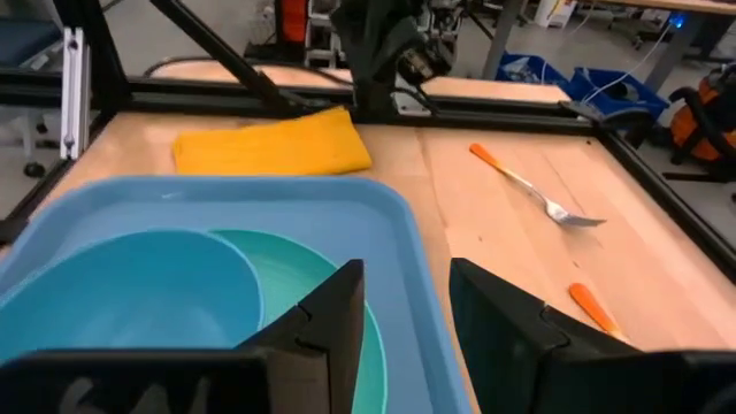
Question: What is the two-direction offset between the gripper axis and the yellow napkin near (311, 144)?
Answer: Aligning the claw with the yellow napkin near (311, 144) in the end effector's frame takes 0.089 m to the left and 0.035 m down.

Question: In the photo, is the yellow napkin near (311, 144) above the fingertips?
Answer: Yes.

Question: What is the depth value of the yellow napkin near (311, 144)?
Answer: 0.483 m.

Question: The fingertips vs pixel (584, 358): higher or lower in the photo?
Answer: The fingertips are higher in the photo.

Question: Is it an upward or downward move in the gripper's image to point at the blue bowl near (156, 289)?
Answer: Down.

